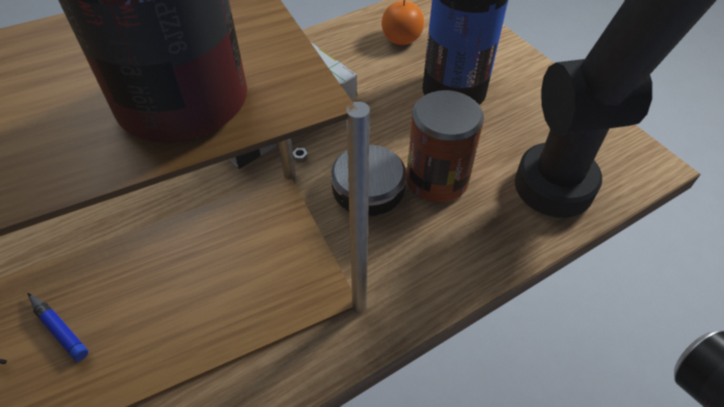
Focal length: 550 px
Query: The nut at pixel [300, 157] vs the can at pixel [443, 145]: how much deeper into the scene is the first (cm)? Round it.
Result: 11
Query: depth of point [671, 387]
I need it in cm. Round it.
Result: 121
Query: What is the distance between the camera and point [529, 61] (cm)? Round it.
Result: 79
